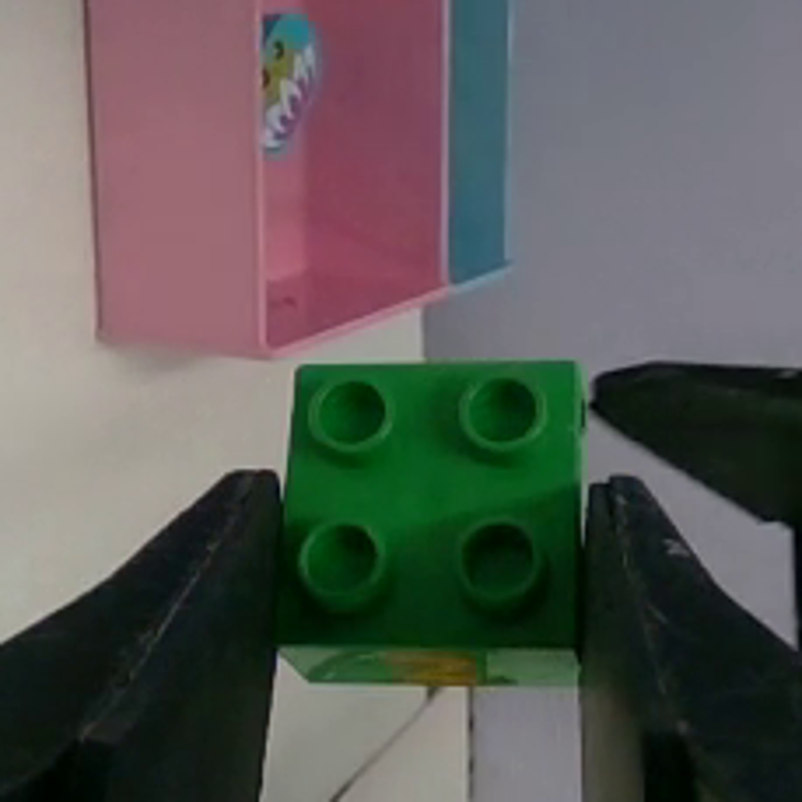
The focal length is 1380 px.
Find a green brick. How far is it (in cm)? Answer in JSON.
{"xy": [432, 513], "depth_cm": 14.1}
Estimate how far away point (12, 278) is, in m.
0.449
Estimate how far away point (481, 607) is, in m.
0.136
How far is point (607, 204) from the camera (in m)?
0.751
